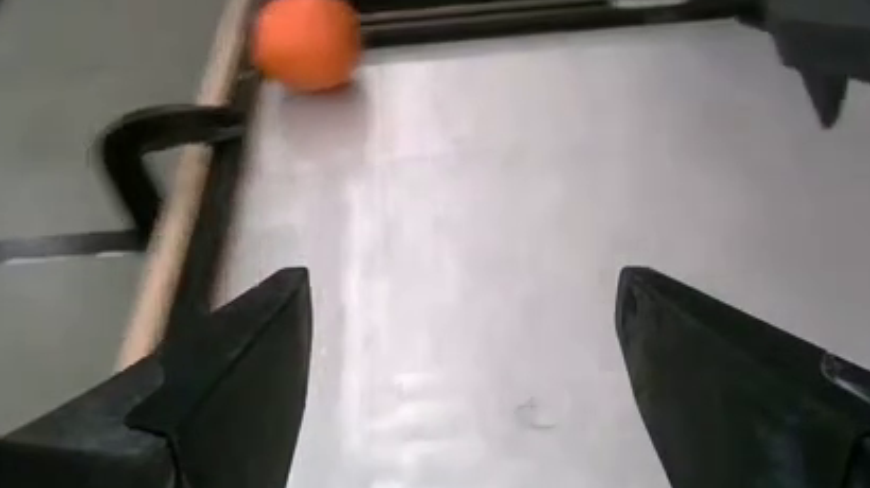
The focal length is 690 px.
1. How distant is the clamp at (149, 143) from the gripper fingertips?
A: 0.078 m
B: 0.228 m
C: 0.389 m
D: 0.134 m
C
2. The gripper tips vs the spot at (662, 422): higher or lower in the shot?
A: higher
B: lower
A
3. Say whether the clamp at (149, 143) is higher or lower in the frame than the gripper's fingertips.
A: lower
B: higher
B
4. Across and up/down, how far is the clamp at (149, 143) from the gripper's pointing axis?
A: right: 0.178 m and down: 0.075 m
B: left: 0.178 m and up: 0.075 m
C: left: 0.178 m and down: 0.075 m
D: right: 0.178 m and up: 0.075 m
C
